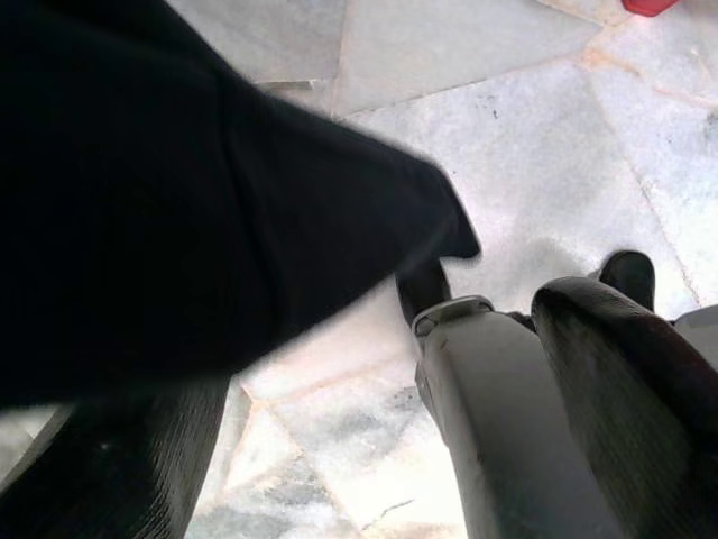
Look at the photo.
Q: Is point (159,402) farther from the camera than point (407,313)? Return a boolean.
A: false
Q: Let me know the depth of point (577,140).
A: 60.1cm
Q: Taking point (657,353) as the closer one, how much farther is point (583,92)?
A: 53.0cm
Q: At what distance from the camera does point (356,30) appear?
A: 59.8cm
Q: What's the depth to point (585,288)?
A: 8.8cm
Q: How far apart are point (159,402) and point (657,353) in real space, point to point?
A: 7.3cm
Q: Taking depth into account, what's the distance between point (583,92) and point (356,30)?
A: 31.0cm
